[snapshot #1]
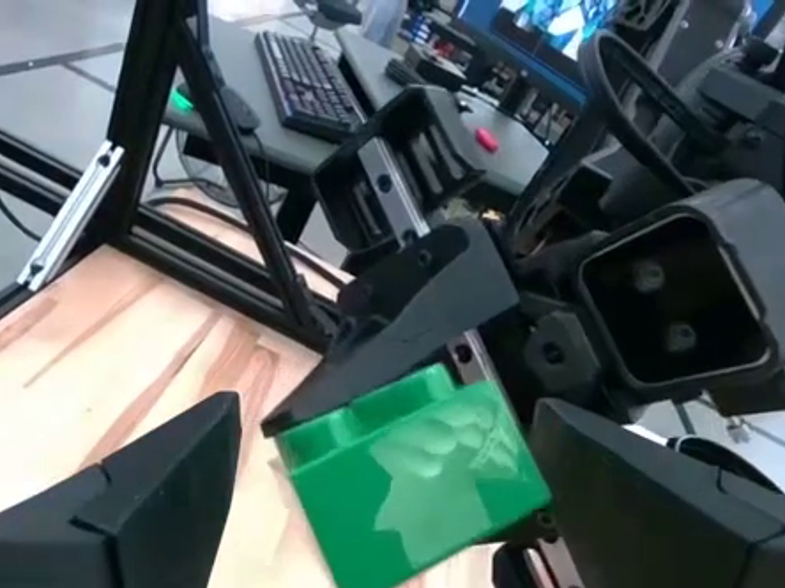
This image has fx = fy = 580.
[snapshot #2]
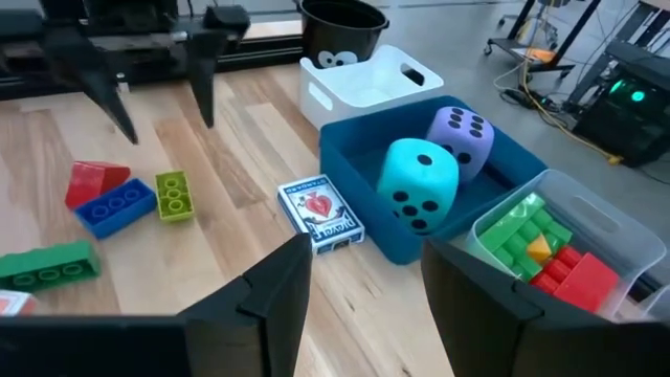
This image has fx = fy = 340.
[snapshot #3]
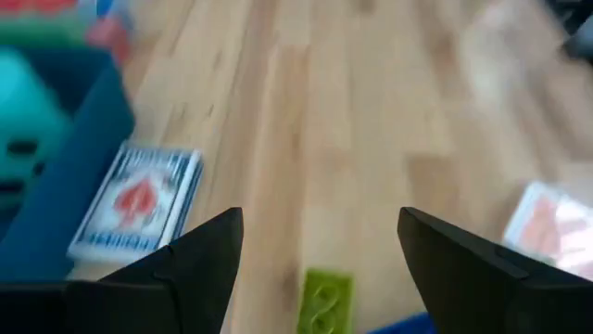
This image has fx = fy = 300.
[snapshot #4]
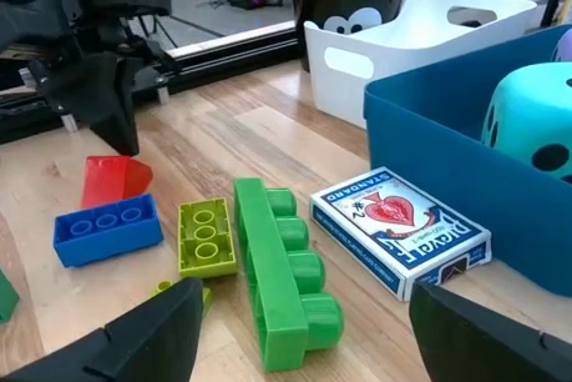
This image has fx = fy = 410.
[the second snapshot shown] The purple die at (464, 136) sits 0.36 m from the gripper's fingertips.
